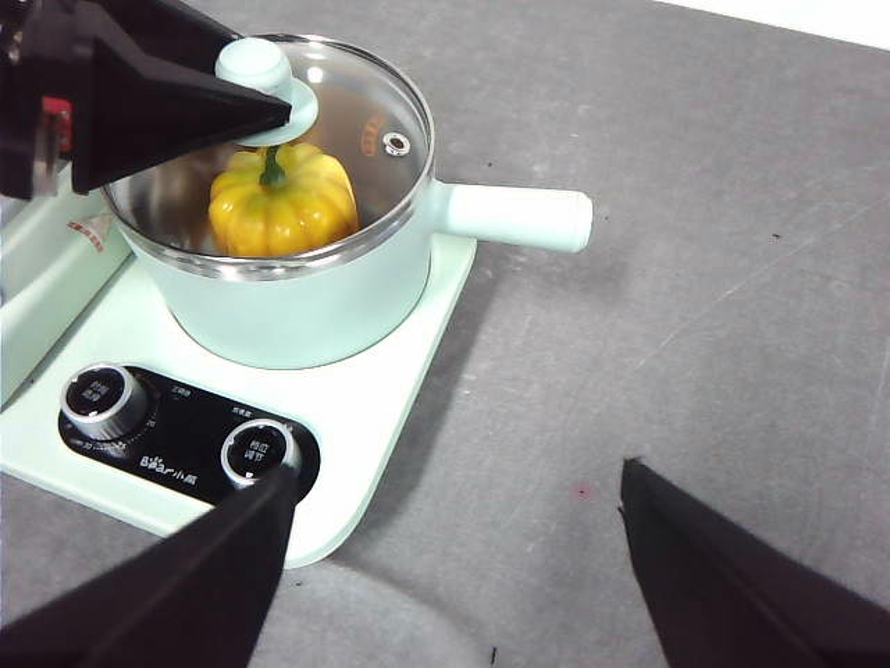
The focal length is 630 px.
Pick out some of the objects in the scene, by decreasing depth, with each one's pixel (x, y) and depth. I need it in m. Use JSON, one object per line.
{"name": "white electric stove", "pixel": [75, 298], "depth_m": 0.337}
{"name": "yellow pumpkin", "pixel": [282, 199], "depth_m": 0.333}
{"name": "light green cooking pot", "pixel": [331, 302], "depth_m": 0.294}

